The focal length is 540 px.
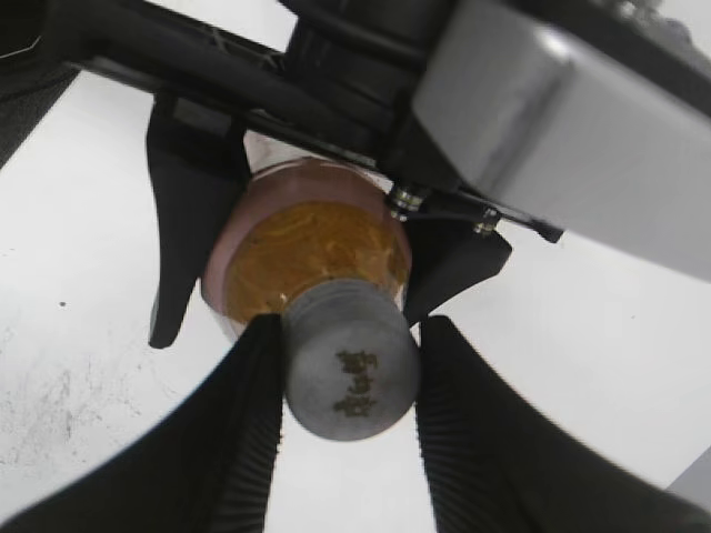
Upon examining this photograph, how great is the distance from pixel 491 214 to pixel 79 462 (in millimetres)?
310

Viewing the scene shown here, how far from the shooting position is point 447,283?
0.17 meters

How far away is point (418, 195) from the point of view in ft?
0.44

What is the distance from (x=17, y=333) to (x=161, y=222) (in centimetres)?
22.8

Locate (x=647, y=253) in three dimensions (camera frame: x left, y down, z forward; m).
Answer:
(-0.043, 0.001, 0.082)

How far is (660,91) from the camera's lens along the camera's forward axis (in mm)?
65

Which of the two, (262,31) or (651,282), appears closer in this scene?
(262,31)

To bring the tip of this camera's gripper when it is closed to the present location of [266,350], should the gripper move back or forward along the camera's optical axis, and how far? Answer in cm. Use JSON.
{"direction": "back", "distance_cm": 2.1}

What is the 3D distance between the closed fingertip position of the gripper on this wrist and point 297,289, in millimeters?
23

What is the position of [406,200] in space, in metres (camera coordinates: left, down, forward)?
(-0.012, -0.011, 0.134)

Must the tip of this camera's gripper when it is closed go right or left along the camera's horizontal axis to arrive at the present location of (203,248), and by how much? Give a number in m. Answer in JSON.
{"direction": "left", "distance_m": 0.039}

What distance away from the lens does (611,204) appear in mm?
74

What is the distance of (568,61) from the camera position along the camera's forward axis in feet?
0.20

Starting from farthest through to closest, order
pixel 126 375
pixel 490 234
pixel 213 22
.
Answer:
1. pixel 126 375
2. pixel 213 22
3. pixel 490 234

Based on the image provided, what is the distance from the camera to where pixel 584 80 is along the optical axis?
62 millimetres

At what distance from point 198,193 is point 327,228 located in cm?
3.2

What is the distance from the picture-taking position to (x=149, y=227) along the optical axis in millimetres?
302

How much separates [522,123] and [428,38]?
5.4 centimetres

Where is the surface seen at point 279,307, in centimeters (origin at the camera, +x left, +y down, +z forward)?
(1.9, 1.5, 13.2)

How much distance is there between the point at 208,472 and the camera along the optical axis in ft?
0.22

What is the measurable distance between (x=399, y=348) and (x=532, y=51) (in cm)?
6.1

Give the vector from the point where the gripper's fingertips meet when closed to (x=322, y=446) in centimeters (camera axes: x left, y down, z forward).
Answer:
(2.3, 11.4, 25.6)

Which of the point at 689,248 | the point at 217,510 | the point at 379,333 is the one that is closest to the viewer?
the point at 217,510

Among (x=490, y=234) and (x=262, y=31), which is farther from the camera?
(x=262, y=31)

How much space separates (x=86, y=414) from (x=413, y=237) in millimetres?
260

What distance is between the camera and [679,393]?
0.44 m

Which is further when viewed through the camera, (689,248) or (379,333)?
(379,333)
